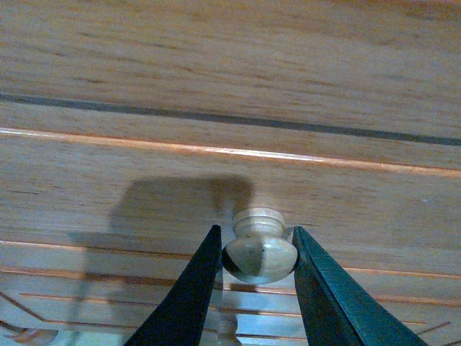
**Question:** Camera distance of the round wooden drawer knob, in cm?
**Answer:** Around 8.3 cm.

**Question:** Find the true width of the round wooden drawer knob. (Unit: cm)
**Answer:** Looks like 2.0 cm.

